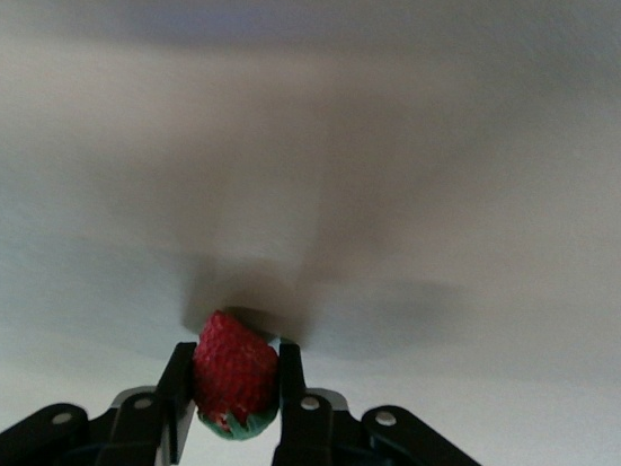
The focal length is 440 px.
will need to grip the strawberry located at 234,376, how wide is it
[millimeters] Use a full sentence.
=> For the strawberry located at 234,376, the width is 27 mm.
